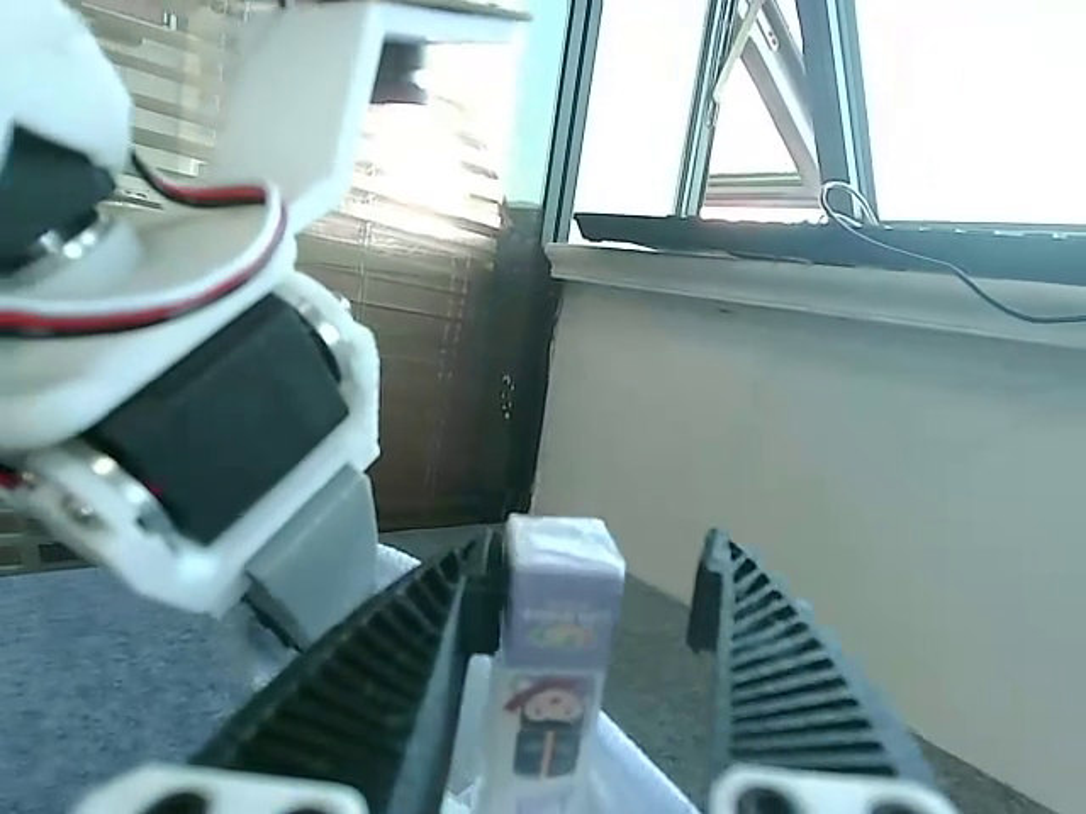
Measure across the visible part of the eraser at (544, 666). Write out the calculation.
Physical size ≈ 1.8 cm
Edge pixels: (495, 661), (604, 674)
Size in the image = √((604 - 495)² + (674 - 661)²) = 110 px
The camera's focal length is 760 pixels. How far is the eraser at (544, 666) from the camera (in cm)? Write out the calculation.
Distance from the camera = focal length × physical size / size in the image = 760 × 1.8 / 110 = 12.4 cm
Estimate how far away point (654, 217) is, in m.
0.571
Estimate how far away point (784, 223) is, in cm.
48.4
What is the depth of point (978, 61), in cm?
73.5
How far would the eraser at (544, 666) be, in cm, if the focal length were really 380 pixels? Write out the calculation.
Distance from the camera = focal length × physical size / size in the image = 380 × 1.8 / 110 = 6.2 cm
